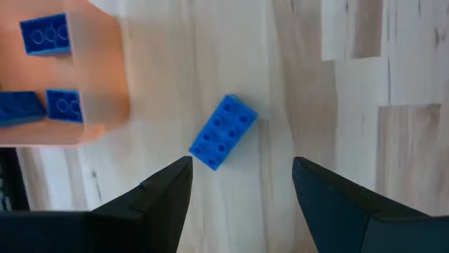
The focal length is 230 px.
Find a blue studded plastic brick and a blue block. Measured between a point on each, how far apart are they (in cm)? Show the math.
Blue studded plastic brick: at (63, 98), depth ≈ 22.7 cm
Blue block: at (233, 118), depth ≈ 20.3 cm
Difference across the image ≈ 17.2 cm
Depth difference = 22.7 - 20.3 = 2.4 cm
Straight-line distance = √(difference across the image² + depth difference²) = √(17.2² + 2.4²) = 17.4 cm
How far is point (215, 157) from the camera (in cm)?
20.6
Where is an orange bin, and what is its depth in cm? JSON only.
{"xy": [88, 71], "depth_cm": 18.0}
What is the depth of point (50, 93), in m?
0.230
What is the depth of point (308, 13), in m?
0.190
